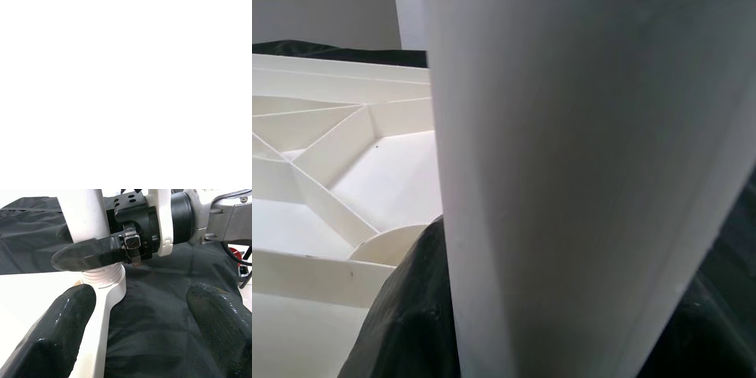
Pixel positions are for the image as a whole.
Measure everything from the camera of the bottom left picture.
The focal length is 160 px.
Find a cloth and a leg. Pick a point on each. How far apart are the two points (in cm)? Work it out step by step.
Cloth: at (158, 319), depth ≈ 21.8 cm
Leg: at (85, 212), depth ≈ 13.4 cm
Gap in the image plane ≈ 13.4 cm
Depth gap = 21.8 - 13.4 = 8.4 cm
Straight-line distance = √(gap in the image plane² + depth gap²) = √(13.4² + 8.4²) = 15.8 cm
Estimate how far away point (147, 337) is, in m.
0.203
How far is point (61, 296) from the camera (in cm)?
7.6
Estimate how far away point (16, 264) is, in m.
0.318
